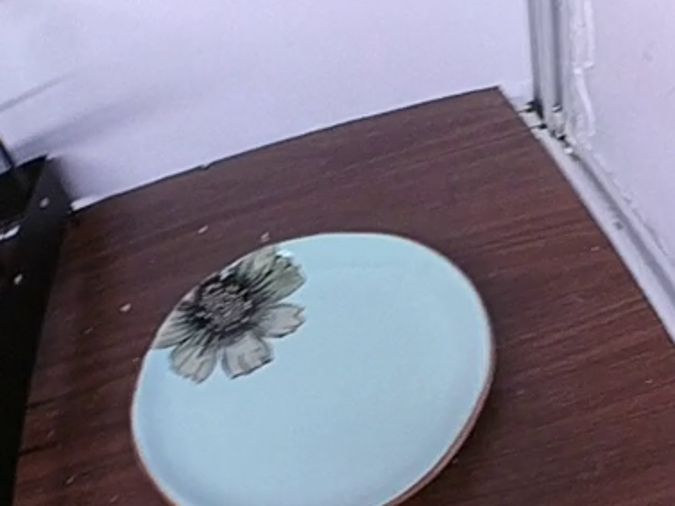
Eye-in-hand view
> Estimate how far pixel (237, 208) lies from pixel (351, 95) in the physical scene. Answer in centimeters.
Approx. 14.2 cm
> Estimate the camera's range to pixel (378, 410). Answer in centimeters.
Approx. 29.6 cm
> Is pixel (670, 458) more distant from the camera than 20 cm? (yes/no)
Yes
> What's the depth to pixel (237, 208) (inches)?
Approx. 18.5 in
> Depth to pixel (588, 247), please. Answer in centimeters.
Approx. 35.2 cm
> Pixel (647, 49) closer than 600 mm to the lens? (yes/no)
Yes
